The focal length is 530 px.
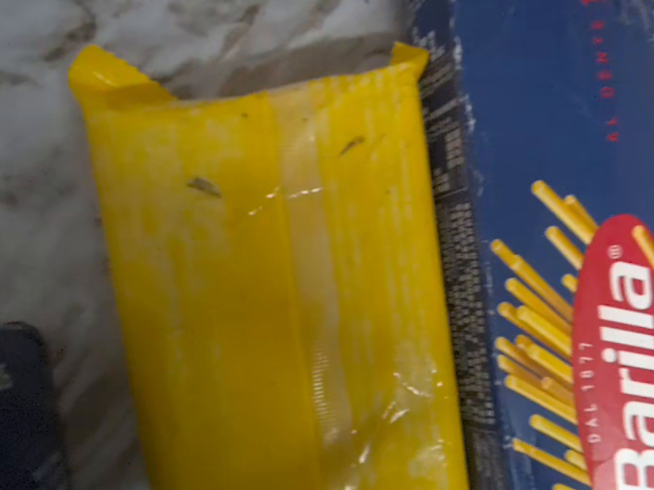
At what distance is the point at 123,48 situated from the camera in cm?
15.6

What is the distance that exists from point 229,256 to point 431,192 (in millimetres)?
54

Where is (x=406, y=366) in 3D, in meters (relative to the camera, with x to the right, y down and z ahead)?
(0.021, 0.029, 0.131)

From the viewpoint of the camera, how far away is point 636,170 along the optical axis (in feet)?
0.436

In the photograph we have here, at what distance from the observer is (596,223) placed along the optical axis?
130 mm

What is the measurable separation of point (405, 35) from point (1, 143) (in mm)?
113

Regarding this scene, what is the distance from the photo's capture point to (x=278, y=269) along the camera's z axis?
0.421ft

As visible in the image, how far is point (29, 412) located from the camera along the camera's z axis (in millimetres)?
127

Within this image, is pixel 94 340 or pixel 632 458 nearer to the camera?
pixel 632 458

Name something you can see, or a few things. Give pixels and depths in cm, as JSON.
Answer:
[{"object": "yellow spaghetti bag", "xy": [296, 383], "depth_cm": 12.7}, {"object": "Barilla box", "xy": [568, 218], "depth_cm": 13.0}]

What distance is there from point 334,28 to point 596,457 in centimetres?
13.4

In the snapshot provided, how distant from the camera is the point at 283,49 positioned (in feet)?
0.533

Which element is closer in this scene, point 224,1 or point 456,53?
point 456,53

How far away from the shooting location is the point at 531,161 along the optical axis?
130 mm

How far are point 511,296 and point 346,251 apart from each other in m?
0.042

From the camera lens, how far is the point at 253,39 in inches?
6.36

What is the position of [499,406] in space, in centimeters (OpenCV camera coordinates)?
(4.4, 3.8, 12.7)
